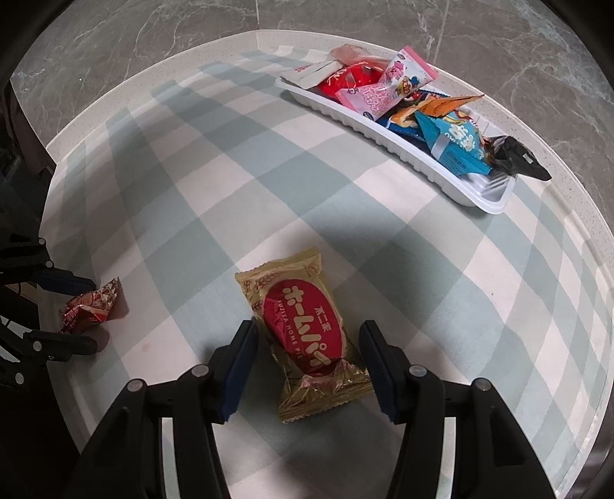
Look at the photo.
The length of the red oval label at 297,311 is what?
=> ~0.047 m
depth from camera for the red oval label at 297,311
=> ~0.107 m
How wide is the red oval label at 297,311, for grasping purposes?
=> ~0.029 m
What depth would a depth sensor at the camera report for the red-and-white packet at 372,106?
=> ~0.177 m
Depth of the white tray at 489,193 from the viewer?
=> ~0.154 m
